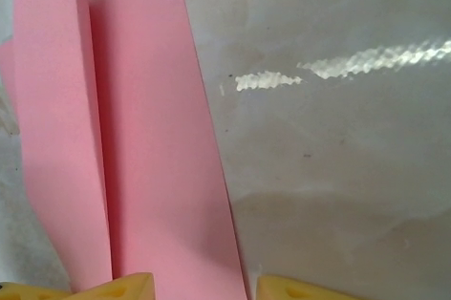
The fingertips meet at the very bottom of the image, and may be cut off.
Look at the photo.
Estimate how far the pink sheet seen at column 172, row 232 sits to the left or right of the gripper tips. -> 1.0 cm to the left.
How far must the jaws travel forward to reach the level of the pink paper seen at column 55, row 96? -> 4.6 cm.
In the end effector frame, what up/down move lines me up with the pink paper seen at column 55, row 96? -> 3.6 cm up.
